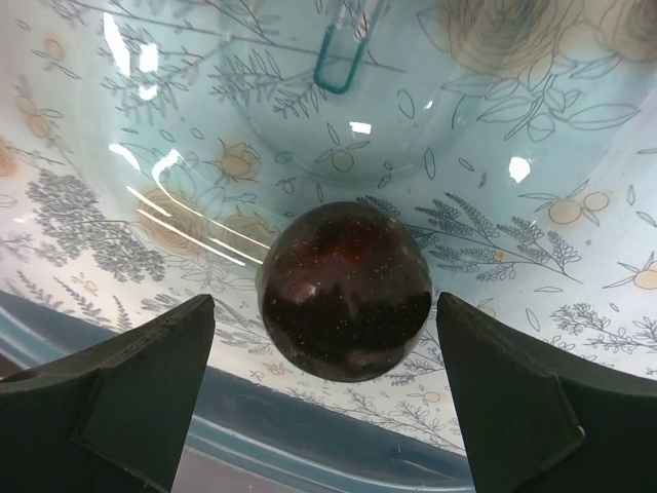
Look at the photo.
Is the dark round fruit at pixel [343, 282] more than 3 inches wide, edge to edge? Yes or no?
No
Depth reading at the dark round fruit at pixel [343, 282]? Roughly is fine. Tell me briefly.
5 inches.
